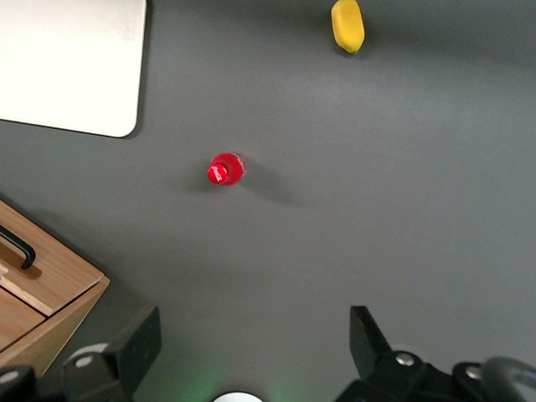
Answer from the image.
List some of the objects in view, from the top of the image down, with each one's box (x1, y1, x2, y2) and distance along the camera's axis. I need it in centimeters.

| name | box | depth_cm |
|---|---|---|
| yellow fruit | [332, 0, 364, 54] | 53.2 |
| white rectangular board | [0, 0, 147, 137] | 57.9 |
| red bottle | [208, 152, 247, 186] | 44.0 |
| wooden drawer cabinet | [0, 201, 109, 375] | 48.2 |

